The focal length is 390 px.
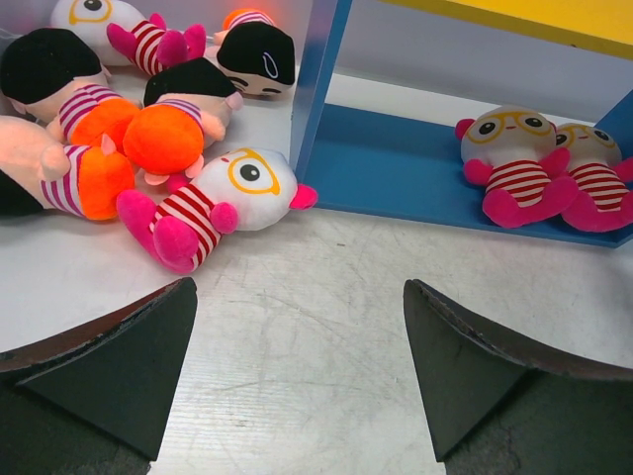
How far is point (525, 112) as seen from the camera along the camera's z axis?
0.549 metres

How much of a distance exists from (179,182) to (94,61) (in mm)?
200

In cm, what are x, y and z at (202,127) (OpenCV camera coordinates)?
(-12.6, -12.9, 43.4)

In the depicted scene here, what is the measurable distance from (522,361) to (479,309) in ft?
1.446

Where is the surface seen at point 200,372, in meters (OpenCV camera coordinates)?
(-0.110, 0.126, 0.373)

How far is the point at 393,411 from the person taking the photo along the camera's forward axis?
0.390 meters

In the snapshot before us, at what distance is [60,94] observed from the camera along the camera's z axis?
43.5 centimetres

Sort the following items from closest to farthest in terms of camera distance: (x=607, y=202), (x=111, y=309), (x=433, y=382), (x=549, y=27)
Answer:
1. (x=433, y=382)
2. (x=549, y=27)
3. (x=111, y=309)
4. (x=607, y=202)

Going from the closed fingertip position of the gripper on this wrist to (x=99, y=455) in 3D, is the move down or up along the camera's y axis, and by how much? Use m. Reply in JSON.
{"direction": "down", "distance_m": 0.029}

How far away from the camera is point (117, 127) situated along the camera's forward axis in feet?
1.396

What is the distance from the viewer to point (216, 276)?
42.8cm

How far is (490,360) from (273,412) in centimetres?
32.9

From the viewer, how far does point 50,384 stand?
0.067m

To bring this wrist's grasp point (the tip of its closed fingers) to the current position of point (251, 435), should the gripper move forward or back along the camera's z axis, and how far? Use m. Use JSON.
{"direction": "forward", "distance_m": 0.204}

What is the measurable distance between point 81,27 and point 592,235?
0.759 m

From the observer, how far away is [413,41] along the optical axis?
2.149 feet

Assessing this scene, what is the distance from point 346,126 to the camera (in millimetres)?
588

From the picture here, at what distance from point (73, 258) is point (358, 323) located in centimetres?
31.2

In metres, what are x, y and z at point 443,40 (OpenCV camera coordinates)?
(0.219, -0.342, 0.654)

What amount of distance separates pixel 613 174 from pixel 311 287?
0.454 meters

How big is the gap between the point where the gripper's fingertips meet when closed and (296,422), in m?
0.266

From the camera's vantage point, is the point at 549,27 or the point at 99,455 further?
the point at 549,27

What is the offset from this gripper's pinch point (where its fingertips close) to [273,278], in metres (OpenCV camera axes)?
(-0.041, 0.024, 0.292)

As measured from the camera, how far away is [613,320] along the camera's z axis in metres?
0.511

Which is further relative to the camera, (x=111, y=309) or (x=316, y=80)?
(x=111, y=309)

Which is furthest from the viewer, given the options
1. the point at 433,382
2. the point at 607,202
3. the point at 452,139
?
the point at 452,139

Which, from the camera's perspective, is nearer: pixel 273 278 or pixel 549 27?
pixel 549 27
